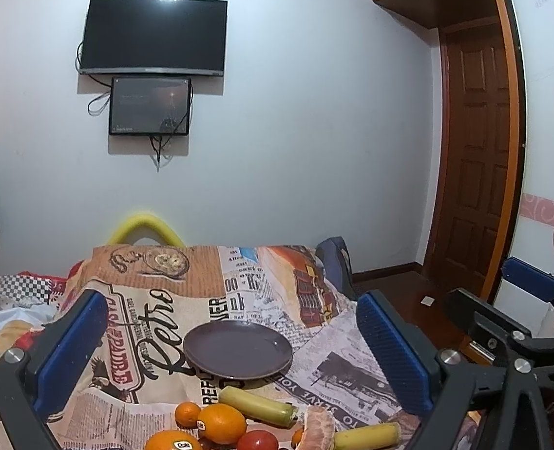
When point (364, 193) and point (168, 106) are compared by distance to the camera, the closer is point (168, 106).
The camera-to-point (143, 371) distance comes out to 41 centimetres.
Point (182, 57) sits 122 centimetres from the camera.
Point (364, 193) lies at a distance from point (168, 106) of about 133 centimetres.
